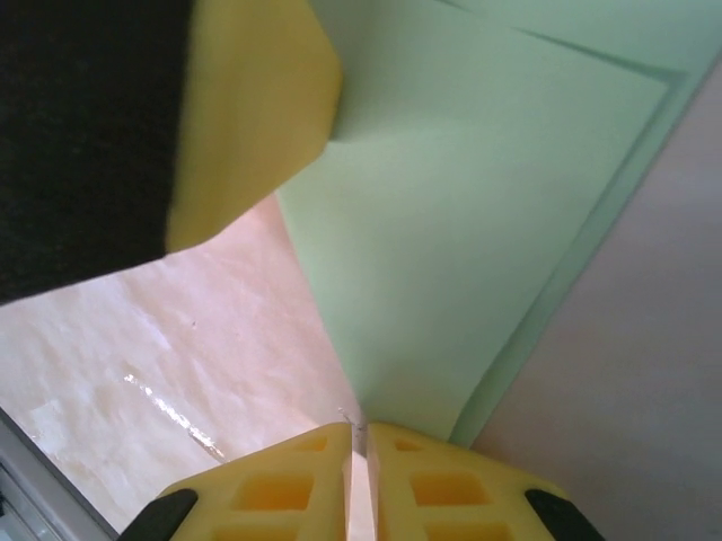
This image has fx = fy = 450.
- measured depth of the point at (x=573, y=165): 6.0 centimeters
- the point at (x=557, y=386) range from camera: 6.9 centimeters
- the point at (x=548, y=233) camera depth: 6.4 centimeters
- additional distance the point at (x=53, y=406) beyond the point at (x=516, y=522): 12.6 centimeters
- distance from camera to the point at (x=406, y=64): 6.9 centimeters
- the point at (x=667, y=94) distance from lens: 5.3 centimeters
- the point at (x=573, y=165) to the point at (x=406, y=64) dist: 3.0 centimeters
